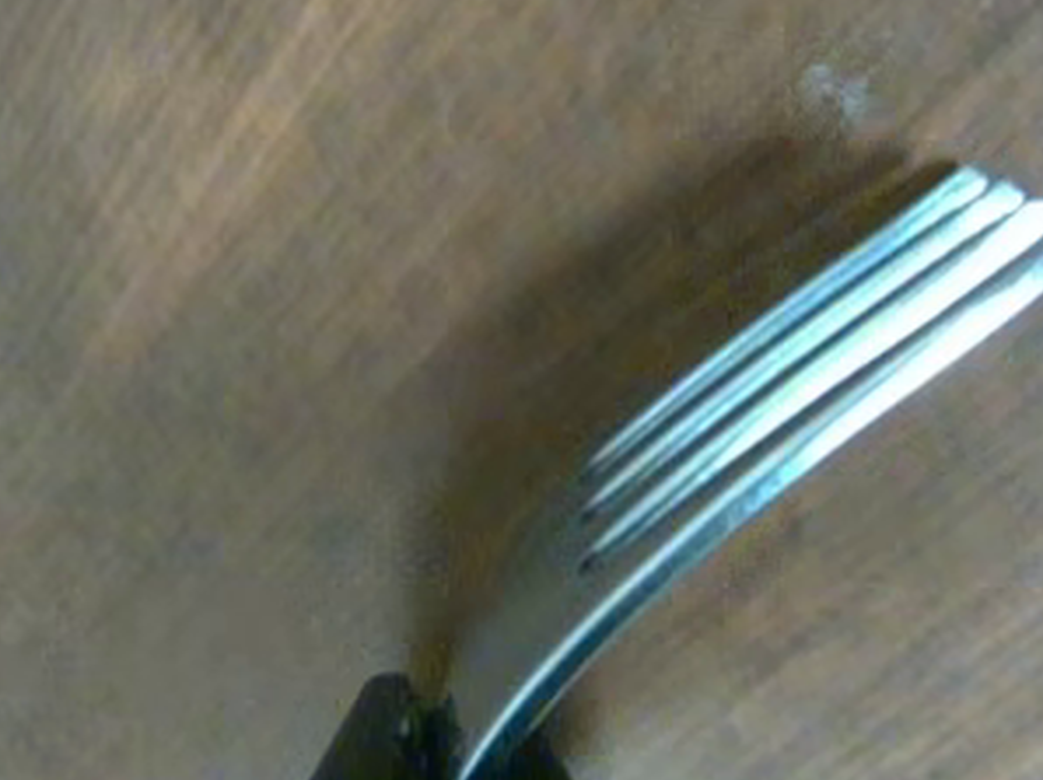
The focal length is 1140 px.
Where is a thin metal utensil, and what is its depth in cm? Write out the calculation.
Location: (964, 257)
Edges: (460, 738), (1010, 185)
Apparent size = sqrt((1010 - 460)^2 + (738 - 185)^2) = 780 px
Physical size ≈ 5.5 cm
Depth = focal length * physical size / apparent size = 1140 * 5.5 / 780 = 8.0 cm
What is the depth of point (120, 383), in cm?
10.2
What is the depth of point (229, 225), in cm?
9.5
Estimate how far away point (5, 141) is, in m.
0.101
